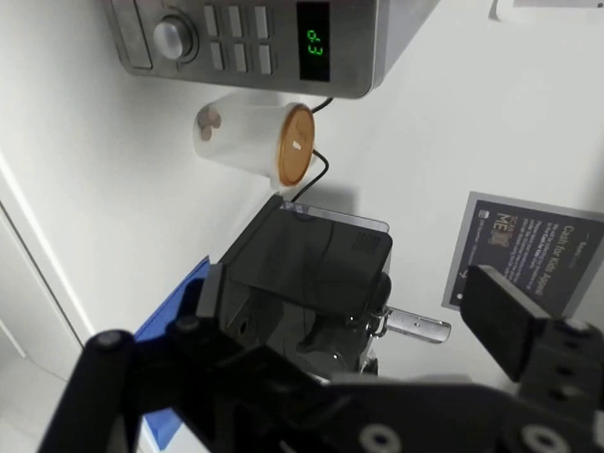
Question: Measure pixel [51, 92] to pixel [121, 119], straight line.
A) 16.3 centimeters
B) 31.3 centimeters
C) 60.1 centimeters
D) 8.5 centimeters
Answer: D) 8.5 centimeters

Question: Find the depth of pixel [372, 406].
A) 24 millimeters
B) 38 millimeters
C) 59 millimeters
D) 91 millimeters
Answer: D) 91 millimeters

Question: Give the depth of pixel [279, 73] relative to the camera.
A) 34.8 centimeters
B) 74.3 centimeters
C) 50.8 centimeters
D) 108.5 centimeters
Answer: A) 34.8 centimeters

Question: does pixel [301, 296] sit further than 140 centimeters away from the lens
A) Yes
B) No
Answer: B) No

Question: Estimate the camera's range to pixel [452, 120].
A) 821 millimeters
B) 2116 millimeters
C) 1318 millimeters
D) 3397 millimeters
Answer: A) 821 millimeters

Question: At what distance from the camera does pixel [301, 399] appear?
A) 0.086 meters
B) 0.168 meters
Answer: A) 0.086 meters

